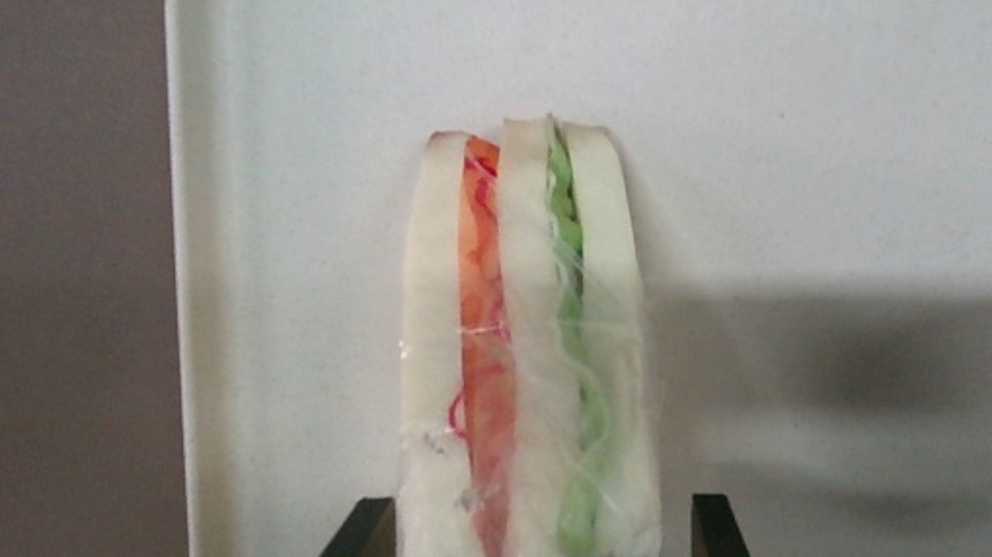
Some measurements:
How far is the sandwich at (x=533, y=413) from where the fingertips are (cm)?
Estimated at 3.8 cm.
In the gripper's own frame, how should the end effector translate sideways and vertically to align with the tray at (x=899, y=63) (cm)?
Shift 8.6 cm right and 9.3 cm up.
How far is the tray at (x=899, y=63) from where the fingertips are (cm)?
Estimated at 13.0 cm.
